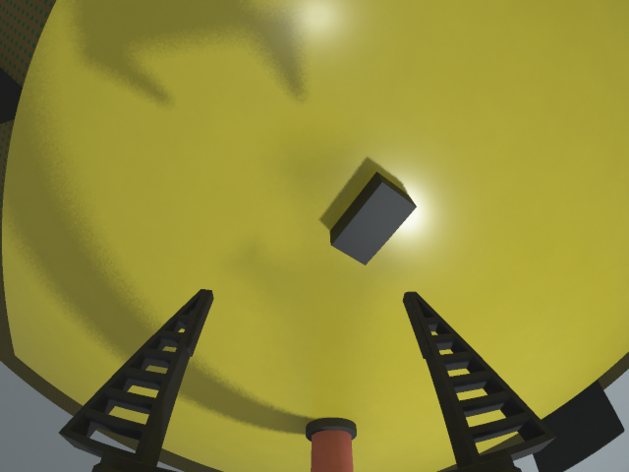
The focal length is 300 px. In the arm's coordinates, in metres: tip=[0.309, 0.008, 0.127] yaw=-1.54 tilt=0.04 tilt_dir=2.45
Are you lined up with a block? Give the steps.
Block: pixel (371, 219)
Where the gripper would land: (313, 186)
Error right in the image ≈ 0.047 m
Error up in the image ≈ -0.016 m
Image right, in the arm's axes = (cos(yaw), sin(yaw)) = (cos(-1.54), sin(-1.54)) = (0.031, -1.000)
Image up, in the arm's axes = (-sin(yaw), cos(yaw)) = (1.000, 0.031)
Move = error right × image right + error up × image up = 0.047 × (0.031, -1.000) + (-0.016) × (1.000, 0.031) = (-0.015, -0.047) m
New position = tip + move = (0.309, 0.008) + (-0.015, -0.047) = (0.294, -0.039) m
Distance to move = √((-0.015)² + (-0.047)²) = 0.049 m
Lined up (within 0.02 m)? 0.049 ≥ 0.02, so no
